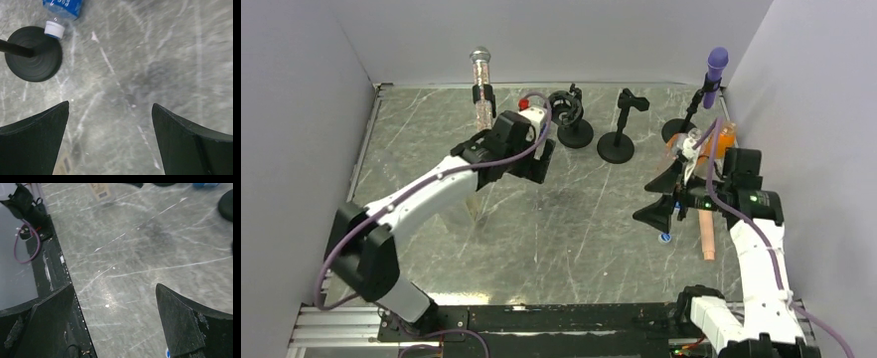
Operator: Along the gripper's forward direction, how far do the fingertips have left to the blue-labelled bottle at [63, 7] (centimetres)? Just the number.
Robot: 16.9
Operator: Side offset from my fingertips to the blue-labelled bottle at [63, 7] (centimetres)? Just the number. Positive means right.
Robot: -8.2
